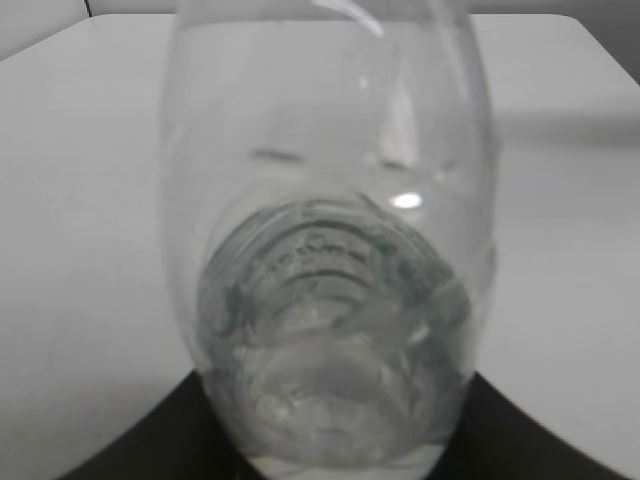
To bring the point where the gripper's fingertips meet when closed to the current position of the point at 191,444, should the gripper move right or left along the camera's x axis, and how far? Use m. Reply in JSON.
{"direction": "left", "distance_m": 0.022}

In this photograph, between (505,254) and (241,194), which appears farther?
(241,194)

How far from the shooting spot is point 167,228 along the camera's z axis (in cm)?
26.2

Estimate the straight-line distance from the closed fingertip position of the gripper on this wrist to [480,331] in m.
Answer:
0.093

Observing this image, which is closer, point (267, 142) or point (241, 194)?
point (241, 194)

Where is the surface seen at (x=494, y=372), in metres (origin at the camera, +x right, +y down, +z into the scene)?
(0.061, 0.052, 0.174)

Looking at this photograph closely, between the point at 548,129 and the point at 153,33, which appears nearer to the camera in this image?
the point at 548,129

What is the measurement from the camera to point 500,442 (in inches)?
2.91

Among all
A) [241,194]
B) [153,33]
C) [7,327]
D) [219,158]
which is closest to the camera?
[7,327]

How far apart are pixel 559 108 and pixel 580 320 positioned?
20.0 cm

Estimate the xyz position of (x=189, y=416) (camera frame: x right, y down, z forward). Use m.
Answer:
(-0.022, 0.032, 0.082)

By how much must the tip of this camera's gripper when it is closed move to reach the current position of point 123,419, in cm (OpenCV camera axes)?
(-6.8, 3.0, 4.5)

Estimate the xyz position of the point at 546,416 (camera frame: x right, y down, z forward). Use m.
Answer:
(0.073, 0.062, 0.159)

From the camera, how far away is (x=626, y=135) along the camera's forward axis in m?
0.305

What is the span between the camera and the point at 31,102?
0.392 meters

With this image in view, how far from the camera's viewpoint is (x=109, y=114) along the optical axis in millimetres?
368

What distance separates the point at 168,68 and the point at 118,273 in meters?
0.281

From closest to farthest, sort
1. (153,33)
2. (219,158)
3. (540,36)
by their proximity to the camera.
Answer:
(219,158)
(540,36)
(153,33)

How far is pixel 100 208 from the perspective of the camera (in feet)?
0.878

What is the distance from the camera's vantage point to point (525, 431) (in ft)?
0.252

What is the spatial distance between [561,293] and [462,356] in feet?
0.175

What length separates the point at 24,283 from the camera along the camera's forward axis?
0.719 feet

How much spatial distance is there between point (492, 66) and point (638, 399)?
0.313 meters

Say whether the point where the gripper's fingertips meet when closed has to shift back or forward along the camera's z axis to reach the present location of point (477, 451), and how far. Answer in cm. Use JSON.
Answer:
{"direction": "back", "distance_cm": 4.6}

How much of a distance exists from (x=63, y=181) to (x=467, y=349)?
242mm

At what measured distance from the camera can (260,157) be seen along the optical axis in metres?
0.325

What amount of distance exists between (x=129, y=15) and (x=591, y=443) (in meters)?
0.642
